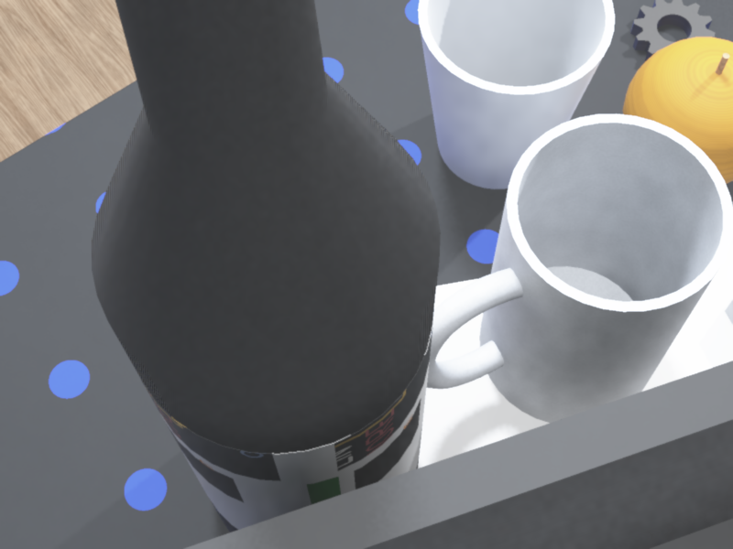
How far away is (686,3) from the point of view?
0.50 meters

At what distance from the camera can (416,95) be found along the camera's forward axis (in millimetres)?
481

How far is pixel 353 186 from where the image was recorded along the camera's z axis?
0.20 metres

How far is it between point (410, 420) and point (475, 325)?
143 millimetres

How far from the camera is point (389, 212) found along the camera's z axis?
0.709 ft

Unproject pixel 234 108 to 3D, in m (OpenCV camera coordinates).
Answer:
(-0.020, -0.025, 0.170)

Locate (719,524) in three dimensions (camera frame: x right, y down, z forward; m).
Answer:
(0.126, 0.089, 0.395)

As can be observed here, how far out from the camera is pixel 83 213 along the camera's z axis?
1.503 ft

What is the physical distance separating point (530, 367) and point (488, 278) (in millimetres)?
54

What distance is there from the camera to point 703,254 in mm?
351

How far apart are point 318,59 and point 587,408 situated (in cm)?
24.9

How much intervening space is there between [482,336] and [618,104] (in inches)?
5.15

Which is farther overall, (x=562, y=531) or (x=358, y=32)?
(x=358, y=32)

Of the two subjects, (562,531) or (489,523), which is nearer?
(489,523)

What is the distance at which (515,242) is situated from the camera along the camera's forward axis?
12.93 inches

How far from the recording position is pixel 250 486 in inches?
11.34
